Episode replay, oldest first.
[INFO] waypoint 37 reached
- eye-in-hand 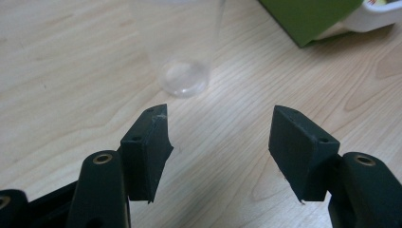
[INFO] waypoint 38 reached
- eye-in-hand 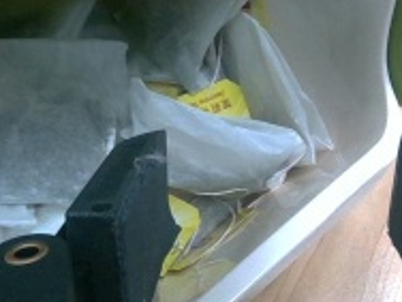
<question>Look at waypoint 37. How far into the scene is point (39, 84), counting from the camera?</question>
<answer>0.190 metres</answer>
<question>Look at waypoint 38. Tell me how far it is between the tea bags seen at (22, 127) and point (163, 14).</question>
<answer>0.059 metres</answer>
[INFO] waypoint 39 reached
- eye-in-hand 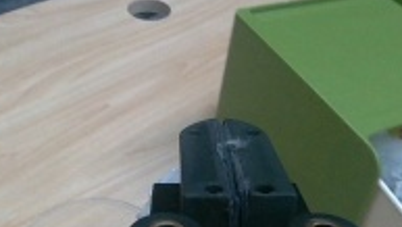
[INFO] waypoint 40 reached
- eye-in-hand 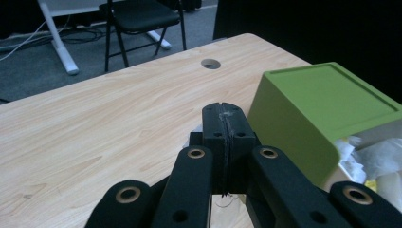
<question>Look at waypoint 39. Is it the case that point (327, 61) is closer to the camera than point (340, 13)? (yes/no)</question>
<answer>Yes</answer>
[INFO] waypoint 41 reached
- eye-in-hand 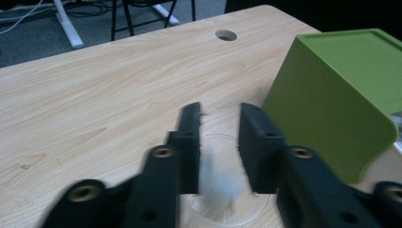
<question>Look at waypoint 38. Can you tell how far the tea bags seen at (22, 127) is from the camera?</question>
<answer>0.122 metres</answer>
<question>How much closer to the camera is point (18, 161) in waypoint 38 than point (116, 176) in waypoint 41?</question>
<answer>0.113 metres</answer>
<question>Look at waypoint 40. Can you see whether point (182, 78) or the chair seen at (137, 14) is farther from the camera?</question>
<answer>The chair seen at (137, 14)</answer>
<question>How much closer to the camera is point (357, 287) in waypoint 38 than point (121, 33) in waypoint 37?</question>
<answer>0.064 metres</answer>
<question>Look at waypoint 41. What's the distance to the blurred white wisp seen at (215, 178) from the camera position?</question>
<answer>0.244 metres</answer>
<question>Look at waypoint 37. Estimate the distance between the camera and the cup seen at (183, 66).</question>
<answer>0.146 metres</answer>
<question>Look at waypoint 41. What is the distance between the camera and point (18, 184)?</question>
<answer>0.217 metres</answer>
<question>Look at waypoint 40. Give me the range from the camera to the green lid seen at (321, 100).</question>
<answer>0.246 metres</answer>
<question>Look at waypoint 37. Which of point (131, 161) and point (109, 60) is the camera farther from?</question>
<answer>Point (109, 60)</answer>
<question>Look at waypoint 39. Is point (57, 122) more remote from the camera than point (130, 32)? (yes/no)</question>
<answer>No</answer>
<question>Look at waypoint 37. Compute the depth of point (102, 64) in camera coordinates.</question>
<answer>0.203 metres</answer>
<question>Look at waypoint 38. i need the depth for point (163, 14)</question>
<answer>0.152 metres</answer>
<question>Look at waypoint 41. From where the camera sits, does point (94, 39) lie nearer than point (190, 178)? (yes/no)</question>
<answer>No</answer>
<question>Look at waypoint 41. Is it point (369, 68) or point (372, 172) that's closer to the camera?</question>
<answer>Point (372, 172)</answer>
